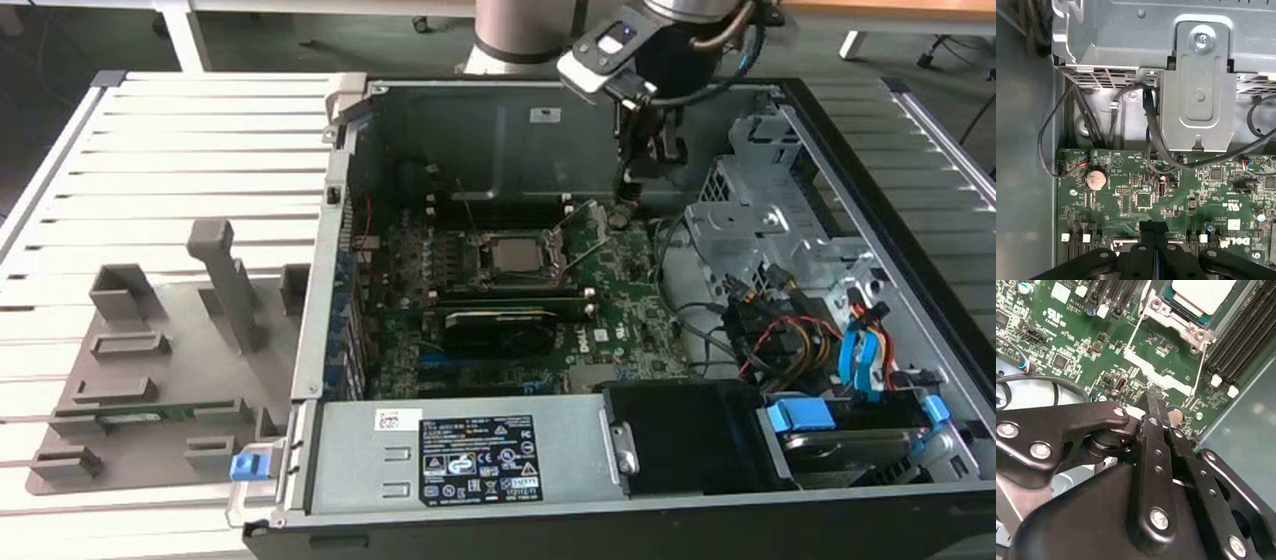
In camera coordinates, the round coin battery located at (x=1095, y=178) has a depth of 9.0 inches.
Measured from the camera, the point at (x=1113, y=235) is 9.4 inches away.
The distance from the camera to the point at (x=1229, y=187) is 9.5 inches.
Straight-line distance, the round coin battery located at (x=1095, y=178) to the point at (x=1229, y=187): 5.5 inches.
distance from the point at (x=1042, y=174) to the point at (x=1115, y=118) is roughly 3.6 inches
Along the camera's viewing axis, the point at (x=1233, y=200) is 9.6 inches out.
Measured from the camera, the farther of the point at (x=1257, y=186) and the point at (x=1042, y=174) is the point at (x=1257, y=186).
